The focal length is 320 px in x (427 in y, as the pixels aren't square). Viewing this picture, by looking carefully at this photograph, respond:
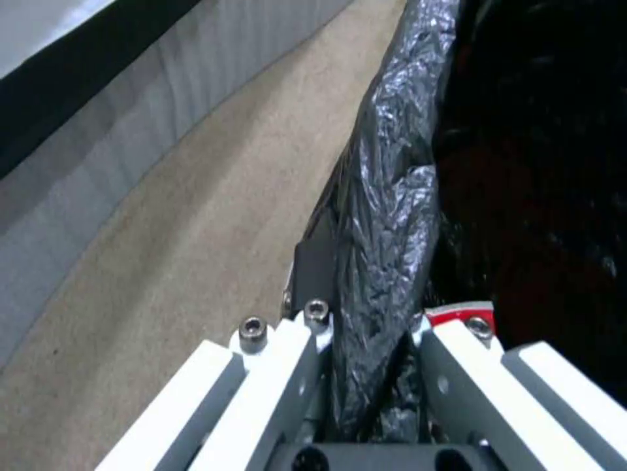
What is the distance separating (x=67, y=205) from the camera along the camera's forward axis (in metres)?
0.398

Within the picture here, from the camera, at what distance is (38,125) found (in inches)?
10.62

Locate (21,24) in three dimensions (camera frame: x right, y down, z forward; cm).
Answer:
(-17.8, -9.6, 19.3)

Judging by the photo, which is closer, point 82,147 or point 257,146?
point 82,147

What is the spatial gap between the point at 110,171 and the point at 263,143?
0.246 meters

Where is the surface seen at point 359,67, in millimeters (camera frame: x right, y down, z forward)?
(104, -282, 717)

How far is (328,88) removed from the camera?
669 millimetres

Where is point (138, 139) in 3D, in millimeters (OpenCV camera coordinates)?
(-257, -105, 465)

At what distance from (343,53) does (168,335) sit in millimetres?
579

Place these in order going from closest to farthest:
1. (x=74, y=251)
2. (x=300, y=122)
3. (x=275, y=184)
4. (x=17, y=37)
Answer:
(x=17, y=37) → (x=74, y=251) → (x=275, y=184) → (x=300, y=122)

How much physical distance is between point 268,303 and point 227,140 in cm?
24.9

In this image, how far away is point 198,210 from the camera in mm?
505

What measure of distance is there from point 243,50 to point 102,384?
45.5cm

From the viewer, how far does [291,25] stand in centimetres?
65.7

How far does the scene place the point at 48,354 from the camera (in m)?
0.389

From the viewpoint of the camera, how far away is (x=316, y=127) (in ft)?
2.021

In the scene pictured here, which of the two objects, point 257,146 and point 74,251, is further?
point 257,146

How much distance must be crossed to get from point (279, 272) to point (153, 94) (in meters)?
0.264

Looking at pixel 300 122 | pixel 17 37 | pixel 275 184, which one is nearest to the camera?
pixel 17 37

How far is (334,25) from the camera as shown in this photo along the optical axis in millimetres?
774

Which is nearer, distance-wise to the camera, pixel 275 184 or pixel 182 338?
pixel 182 338

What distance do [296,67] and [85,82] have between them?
457mm

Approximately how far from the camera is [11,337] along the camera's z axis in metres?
0.375
